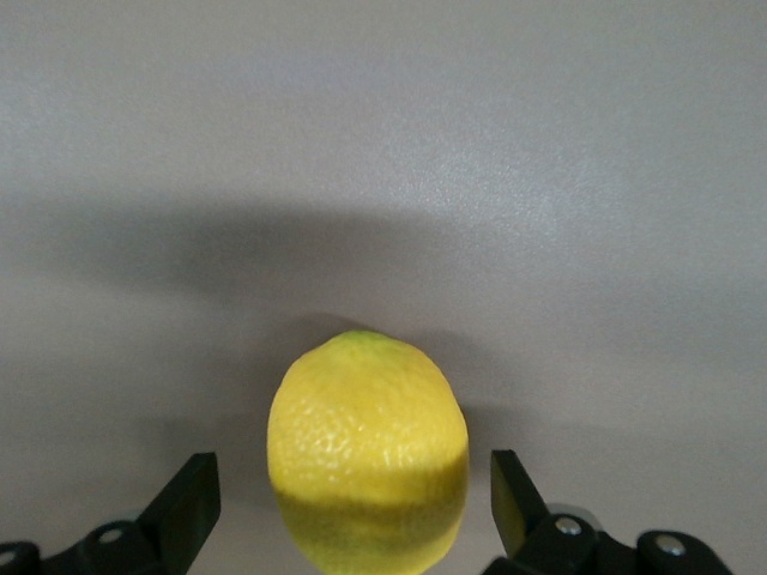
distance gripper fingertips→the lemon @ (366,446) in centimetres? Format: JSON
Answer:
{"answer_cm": 4.8}
